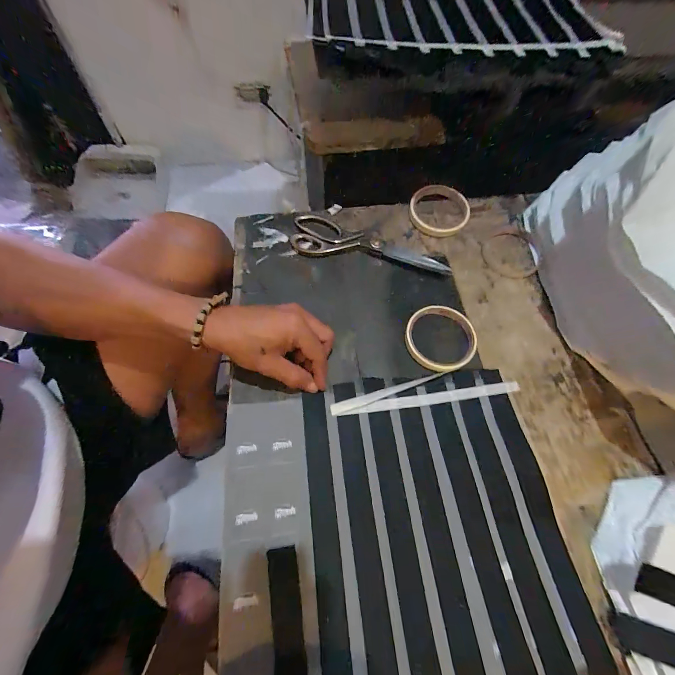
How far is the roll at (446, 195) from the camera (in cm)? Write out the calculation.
Opposite edges: (409, 211), (470, 211)
Real span across the line of sight ≈ 9.3 cm
Span in the image = 470 - 409 = 61 px
Focal length ≈ 310 px
Depth = focal length · real span / span in the image = 310 · 9.3 / 61 = 47.3 cm
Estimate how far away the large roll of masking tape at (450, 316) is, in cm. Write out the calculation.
Opposite edges: (404, 339), (477, 339)
Real span across the line of sight ≈ 9.1 cm
Span in the image = 477 - 404 = 73 px
Depth = focal length · real span / span in the image = 310 · 9.1 / 73 = 38.6 cm
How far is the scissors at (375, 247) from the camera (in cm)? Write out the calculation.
Opposite edges: (291, 245), (449, 267)
Real span across the line of sight ≈ 22.9 cm
Span in the image = √((449 - 291)² + (267 - 245)²) = 160 px
Depth = focal length · real span / span in the image = 310 · 22.9 / 160 = 44.4 cm
